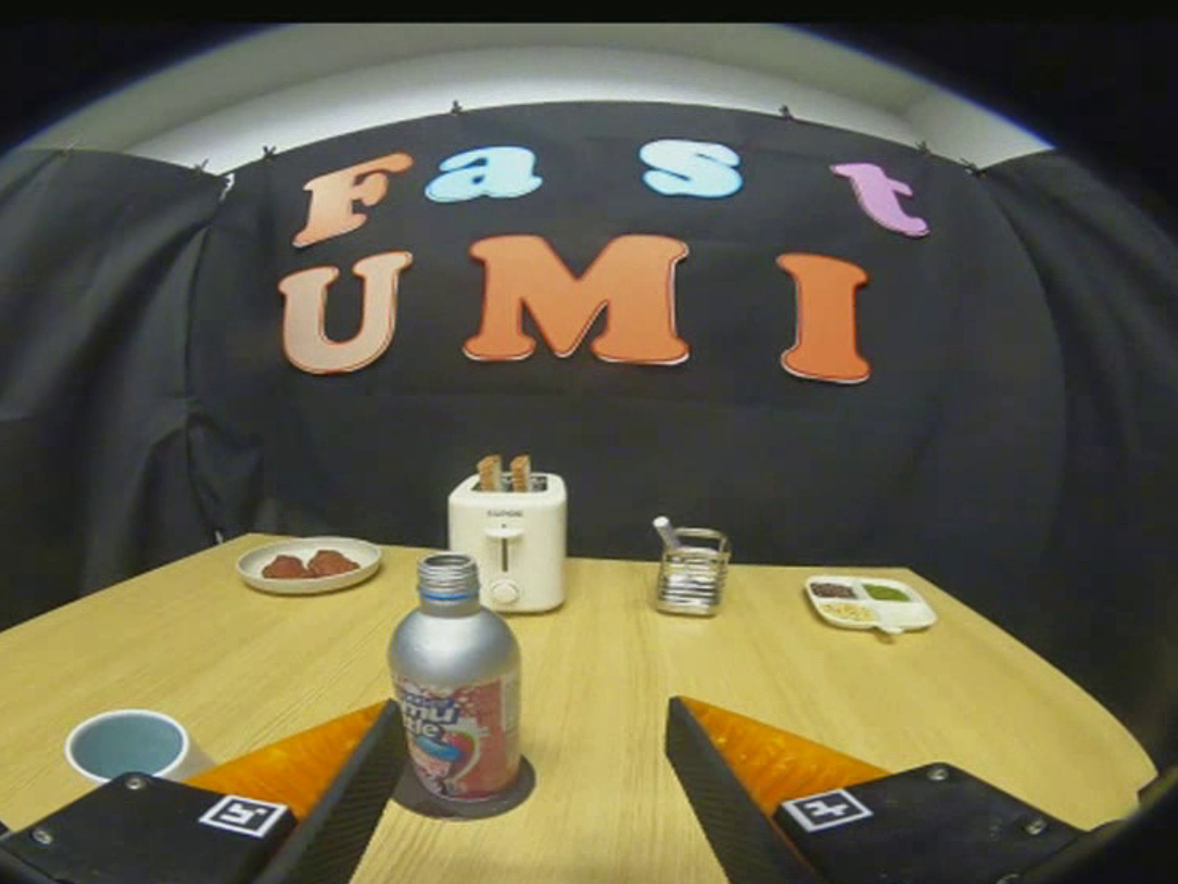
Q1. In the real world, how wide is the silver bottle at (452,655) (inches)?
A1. 2.6

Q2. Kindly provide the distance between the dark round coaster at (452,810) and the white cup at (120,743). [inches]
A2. 8.2

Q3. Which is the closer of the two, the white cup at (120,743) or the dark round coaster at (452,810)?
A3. white cup

